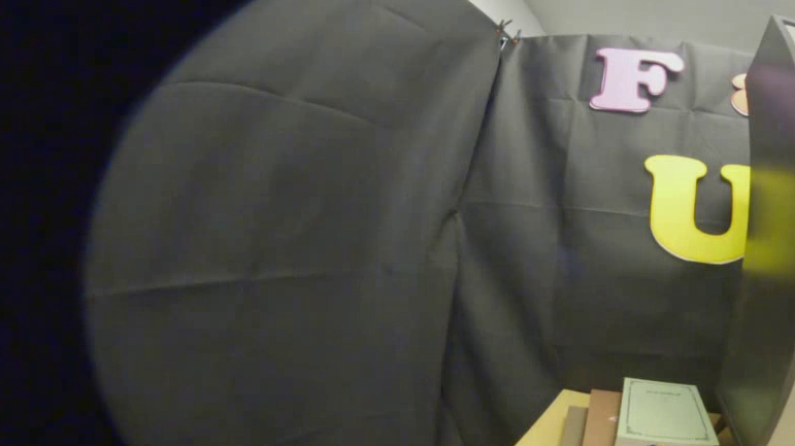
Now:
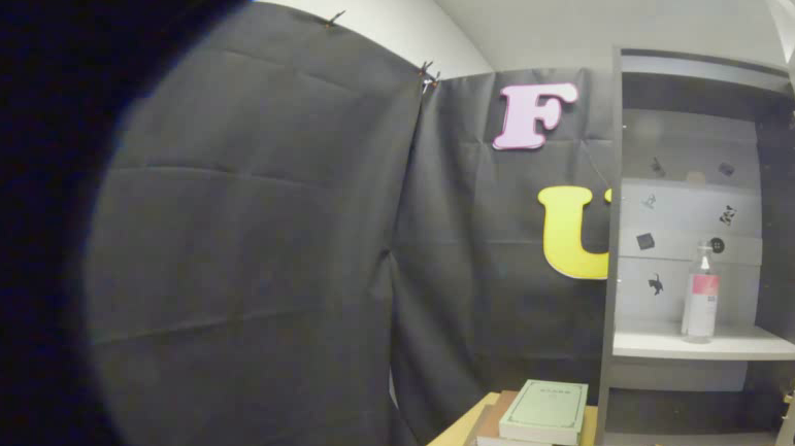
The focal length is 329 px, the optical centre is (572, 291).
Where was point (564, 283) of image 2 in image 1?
[671, 265]
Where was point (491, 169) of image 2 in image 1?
[588, 129]
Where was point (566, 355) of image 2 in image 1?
[663, 351]
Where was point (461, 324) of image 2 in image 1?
[539, 307]
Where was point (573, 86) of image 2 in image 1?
[678, 56]
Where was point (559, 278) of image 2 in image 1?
[665, 259]
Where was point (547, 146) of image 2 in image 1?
[652, 112]
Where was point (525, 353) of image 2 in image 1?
[614, 346]
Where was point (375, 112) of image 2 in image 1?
[452, 56]
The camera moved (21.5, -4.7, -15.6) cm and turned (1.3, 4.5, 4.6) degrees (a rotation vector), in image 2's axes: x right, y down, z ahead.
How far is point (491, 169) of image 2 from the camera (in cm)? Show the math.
Match in image 1: (588, 129)
Lens distortion: too large to triangulate
Estimated depth ~ 105.0 cm
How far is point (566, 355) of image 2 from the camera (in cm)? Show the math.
Match in image 1: (663, 351)
Lens distortion: too large to triangulate
Estimated depth ~ 104.1 cm
